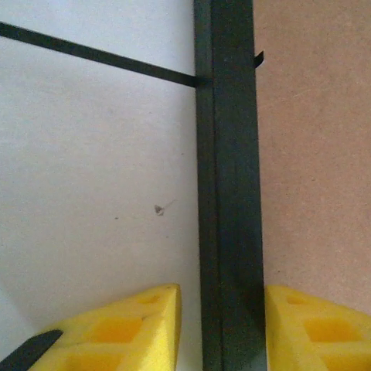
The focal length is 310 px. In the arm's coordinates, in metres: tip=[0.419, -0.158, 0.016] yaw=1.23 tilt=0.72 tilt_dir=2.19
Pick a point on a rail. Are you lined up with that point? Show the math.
Rail: pixel (230, 154)
Where the gripper would land, going straight down: (221, 298)
Gap right in the picture ≈ -0.001 m
Gap up in the picture ≈ 0.043 m
Picture right, in the arm's axes = (cos(yaw), sin(yaw)) = (cos(1.23), sin(1.23)) = (0.334, 0.942)
Picture up, in the arm's axes = (-sin(yaw), cos(yaw)) = (-0.942, 0.334)
Move = gap right × picture right + gap up × picture up = -0.001 × (0.334, 0.942) + 0.043 × (-0.942, 0.334) = (-0.041, 0.013) m
New position = tip + move = (0.419, -0.158) + (-0.041, 0.013) = (0.378, -0.145) m
Length of the move = √((-0.041)² + 0.013²) = 0.043 m
Lined up (within 0.02 m)? 0.043 ≥ 0.02, so no
